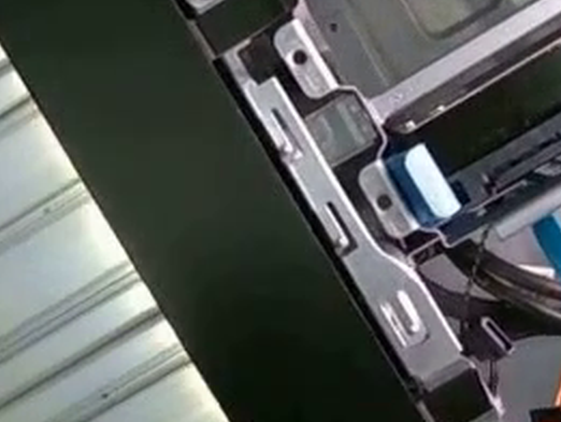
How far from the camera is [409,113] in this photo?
0.191m

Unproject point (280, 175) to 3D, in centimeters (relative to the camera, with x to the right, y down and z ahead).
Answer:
(0.0, -0.8, 17.9)

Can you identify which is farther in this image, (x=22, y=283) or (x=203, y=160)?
(x=22, y=283)

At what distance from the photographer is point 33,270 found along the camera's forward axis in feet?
1.199

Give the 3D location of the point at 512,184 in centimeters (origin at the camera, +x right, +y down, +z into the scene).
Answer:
(5.3, -0.6, 19.2)

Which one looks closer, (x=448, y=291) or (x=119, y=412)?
(x=448, y=291)

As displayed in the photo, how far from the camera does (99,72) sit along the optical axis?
0.572ft

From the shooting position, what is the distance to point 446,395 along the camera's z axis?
7.11 inches

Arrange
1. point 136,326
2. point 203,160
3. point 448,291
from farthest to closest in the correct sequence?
point 136,326 > point 448,291 > point 203,160

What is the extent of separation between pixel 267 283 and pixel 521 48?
0.077 metres

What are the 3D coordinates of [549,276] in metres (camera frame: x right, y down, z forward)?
(0.087, 0.021, 0.272)

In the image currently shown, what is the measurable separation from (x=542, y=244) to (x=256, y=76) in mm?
104

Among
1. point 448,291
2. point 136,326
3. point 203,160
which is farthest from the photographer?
point 136,326

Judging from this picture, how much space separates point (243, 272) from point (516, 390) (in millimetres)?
212

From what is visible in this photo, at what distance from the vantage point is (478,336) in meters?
0.276

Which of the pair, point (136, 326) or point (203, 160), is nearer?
point (203, 160)

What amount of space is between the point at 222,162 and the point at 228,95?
0.045ft

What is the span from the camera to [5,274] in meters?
0.367

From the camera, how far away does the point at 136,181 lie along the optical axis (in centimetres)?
17.7

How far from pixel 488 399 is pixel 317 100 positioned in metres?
0.074

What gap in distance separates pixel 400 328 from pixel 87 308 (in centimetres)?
21.4

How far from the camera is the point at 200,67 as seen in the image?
0.172 m

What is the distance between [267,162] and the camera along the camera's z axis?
174 millimetres
